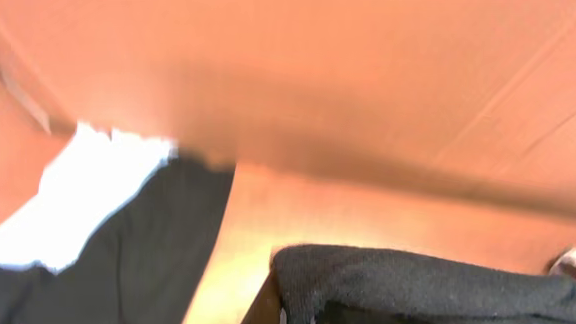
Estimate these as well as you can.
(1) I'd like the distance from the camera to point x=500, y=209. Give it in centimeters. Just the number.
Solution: 67.5
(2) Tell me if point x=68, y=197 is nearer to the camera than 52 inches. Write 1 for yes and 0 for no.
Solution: 1
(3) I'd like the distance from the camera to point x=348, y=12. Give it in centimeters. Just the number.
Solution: 35.4
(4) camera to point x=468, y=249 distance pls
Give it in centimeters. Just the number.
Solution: 61.6
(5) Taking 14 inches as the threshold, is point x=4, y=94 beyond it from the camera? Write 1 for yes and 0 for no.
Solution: 1
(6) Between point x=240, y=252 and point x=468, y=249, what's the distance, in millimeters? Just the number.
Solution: 439
